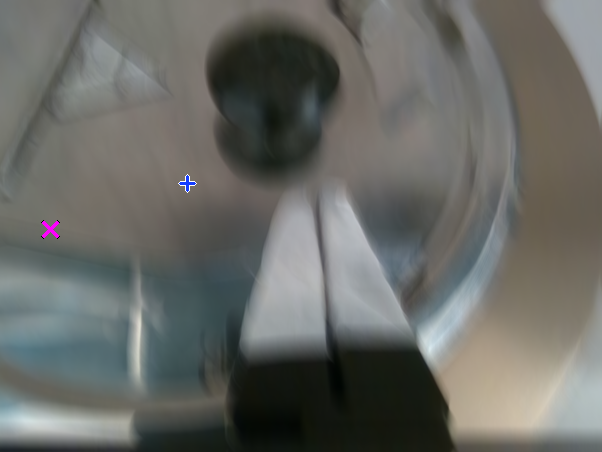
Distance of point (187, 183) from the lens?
15.2 centimeters
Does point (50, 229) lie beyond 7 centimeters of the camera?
yes
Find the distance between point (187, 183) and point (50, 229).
5.1 centimeters
